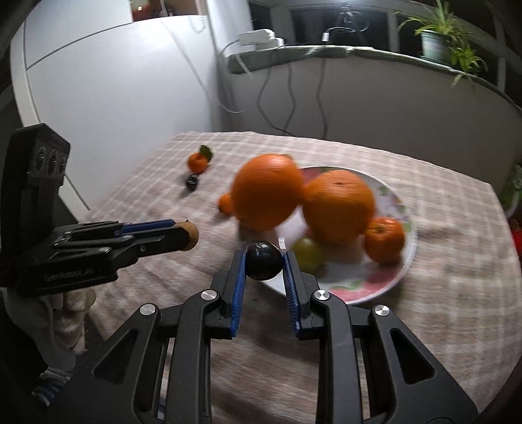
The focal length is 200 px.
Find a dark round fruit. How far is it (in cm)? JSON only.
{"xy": [263, 261], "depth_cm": 11.2}
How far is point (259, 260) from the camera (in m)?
0.11
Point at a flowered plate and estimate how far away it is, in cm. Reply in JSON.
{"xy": [388, 280], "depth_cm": 12.6}
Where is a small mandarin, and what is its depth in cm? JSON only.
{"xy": [384, 240], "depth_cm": 13.4}
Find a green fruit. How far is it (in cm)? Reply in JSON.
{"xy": [308, 253], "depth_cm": 16.0}
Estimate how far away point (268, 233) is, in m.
0.20
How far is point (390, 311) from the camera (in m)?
0.06
